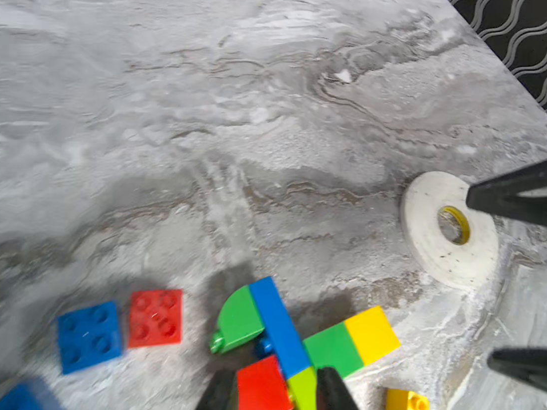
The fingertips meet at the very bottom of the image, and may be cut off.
the white tape roll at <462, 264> ahead of fingertips along the gripper's axis: 214mm
the red square at <156, 306> depth along approach from the gripper tips: 100mm
lateral correction for the white tape roll: right by 186mm
gripper lateral delta to the red square at <156, 306>: left by 79mm
